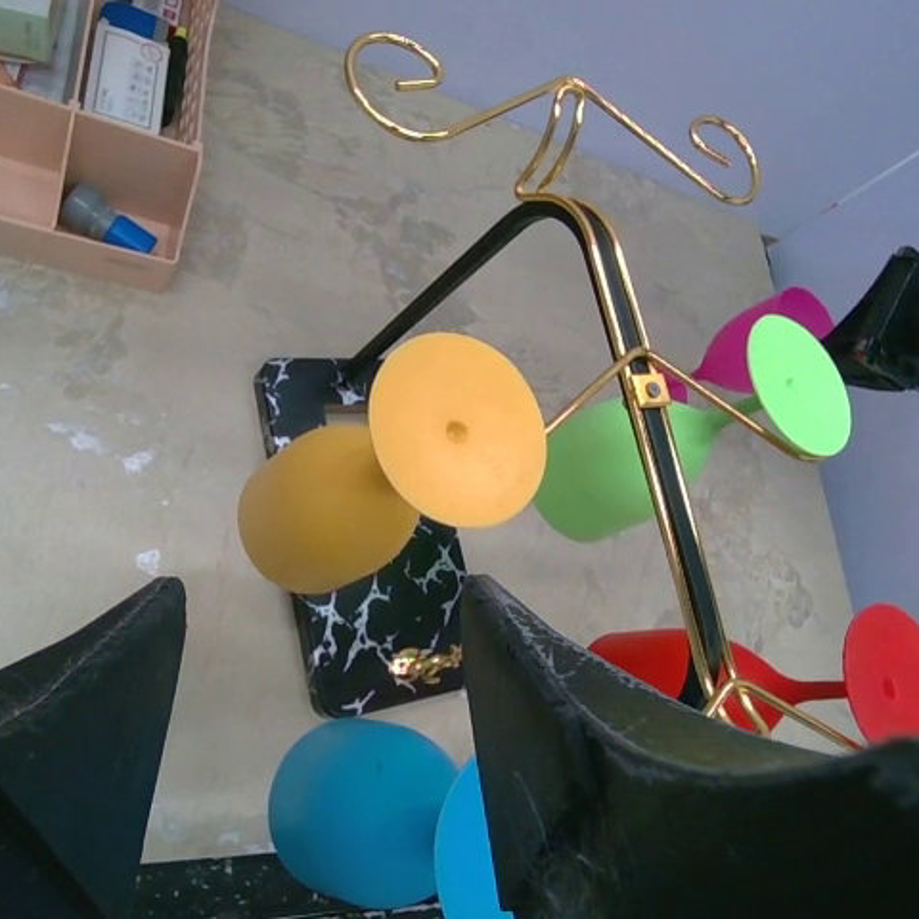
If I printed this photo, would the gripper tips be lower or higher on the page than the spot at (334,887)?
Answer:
higher
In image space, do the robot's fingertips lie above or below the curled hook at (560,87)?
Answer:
below
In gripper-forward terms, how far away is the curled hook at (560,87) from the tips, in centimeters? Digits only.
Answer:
29.9
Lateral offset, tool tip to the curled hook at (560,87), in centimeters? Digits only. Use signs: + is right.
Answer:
10.7
